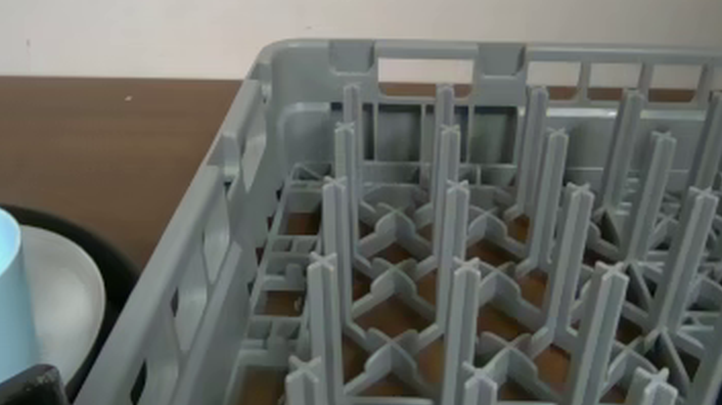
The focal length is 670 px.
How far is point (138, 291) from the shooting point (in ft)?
0.735

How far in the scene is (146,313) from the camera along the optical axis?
21.6 centimetres

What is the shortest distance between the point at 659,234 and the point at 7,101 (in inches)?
21.37

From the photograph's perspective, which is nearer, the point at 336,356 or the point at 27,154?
the point at 336,356

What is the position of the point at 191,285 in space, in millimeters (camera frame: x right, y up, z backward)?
(-66, -32, -263)

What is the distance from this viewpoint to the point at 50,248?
0.376m

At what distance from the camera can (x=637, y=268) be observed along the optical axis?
0.361 meters

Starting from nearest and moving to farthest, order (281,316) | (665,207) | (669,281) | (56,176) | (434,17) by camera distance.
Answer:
(669,281) → (281,316) → (665,207) → (56,176) → (434,17)

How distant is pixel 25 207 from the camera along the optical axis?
1.362ft

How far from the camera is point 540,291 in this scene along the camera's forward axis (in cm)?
36.3

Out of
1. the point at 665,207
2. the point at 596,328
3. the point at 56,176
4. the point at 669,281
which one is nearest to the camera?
the point at 596,328

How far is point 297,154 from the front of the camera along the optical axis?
450 mm

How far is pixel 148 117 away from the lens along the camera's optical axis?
1.847 feet

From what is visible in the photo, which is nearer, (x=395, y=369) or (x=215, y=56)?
(x=395, y=369)

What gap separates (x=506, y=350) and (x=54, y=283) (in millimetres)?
241

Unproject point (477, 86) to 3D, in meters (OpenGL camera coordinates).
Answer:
(0.077, 0.076, -0.429)

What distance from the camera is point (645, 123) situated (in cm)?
43.4

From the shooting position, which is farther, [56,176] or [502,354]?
[56,176]

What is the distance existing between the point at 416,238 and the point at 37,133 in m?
0.338

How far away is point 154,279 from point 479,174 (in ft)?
0.873

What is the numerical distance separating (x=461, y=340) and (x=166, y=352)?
0.355 feet

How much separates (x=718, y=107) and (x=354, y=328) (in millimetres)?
255

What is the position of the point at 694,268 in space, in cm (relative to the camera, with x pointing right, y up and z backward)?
(15.4, -3.1, -30.3)
